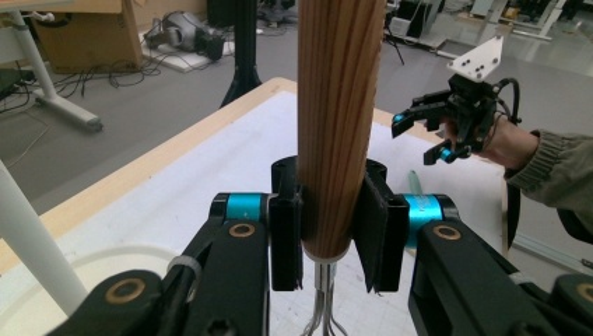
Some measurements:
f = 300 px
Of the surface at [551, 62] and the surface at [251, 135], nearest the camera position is the surface at [251, 135].
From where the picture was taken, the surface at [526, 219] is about 1.4m away.
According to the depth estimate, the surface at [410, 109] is 0.5m from the camera.
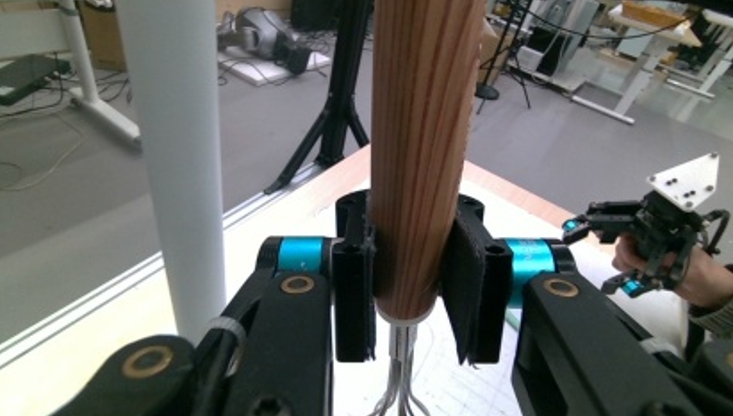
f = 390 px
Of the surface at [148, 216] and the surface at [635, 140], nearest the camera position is the surface at [148, 216].
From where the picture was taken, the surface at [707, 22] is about 4.0m away.
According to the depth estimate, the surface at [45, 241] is 1.2m from the camera.
